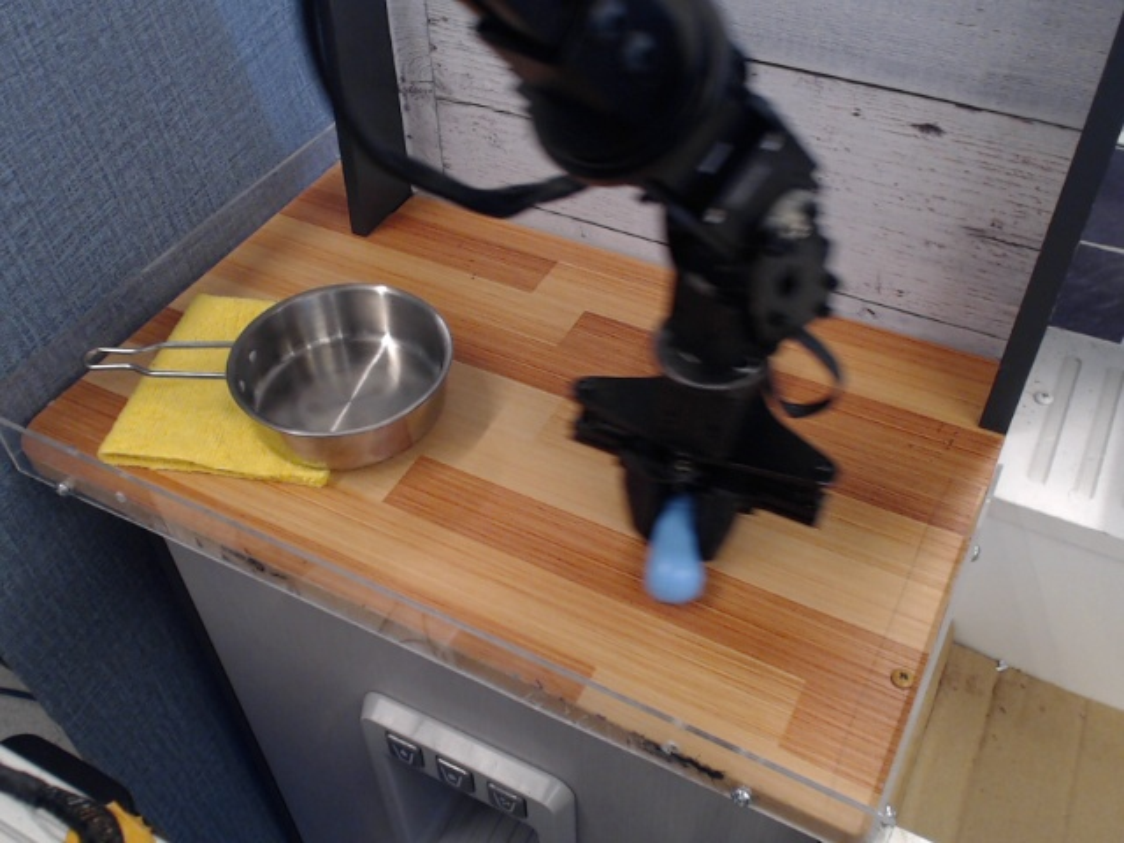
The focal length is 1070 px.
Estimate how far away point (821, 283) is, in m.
0.335
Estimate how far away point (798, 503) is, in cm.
39.6
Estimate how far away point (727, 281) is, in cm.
33.1
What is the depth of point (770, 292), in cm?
31.5
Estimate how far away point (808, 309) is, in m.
0.341
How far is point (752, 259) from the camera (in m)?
0.296
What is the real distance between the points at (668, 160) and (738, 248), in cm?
6.1
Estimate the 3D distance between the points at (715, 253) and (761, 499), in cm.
10.7
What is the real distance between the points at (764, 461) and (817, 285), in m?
0.077
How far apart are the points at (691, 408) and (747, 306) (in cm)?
5.6
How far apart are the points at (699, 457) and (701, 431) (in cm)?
1.2
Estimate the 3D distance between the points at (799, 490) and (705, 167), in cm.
17.2
